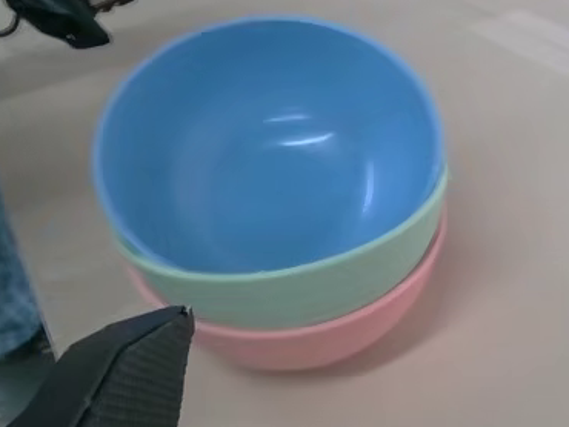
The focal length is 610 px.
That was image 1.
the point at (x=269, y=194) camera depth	0.29m
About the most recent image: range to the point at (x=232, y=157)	0.29m
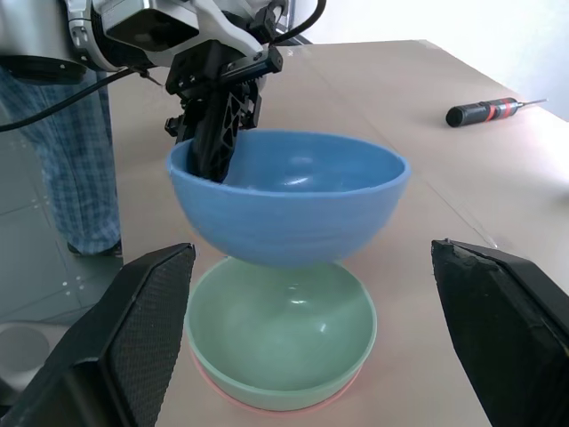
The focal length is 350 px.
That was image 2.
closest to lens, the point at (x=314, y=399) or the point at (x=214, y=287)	The point at (x=314, y=399)
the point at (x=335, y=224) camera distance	0.17m
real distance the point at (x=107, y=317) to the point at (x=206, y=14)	0.21m
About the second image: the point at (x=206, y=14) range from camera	0.21m
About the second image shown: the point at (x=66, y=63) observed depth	0.28m
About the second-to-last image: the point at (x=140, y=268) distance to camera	0.23m
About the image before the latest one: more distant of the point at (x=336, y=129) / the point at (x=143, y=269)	The point at (x=336, y=129)
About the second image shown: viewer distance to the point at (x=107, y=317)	0.06m
